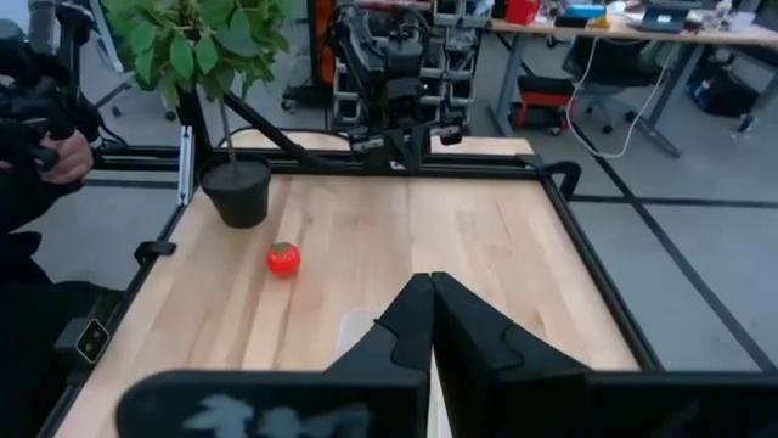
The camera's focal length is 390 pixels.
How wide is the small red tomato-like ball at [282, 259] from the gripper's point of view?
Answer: That'd be about 5.1 cm.
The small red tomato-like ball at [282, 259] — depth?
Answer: I'd say 60.0 cm.
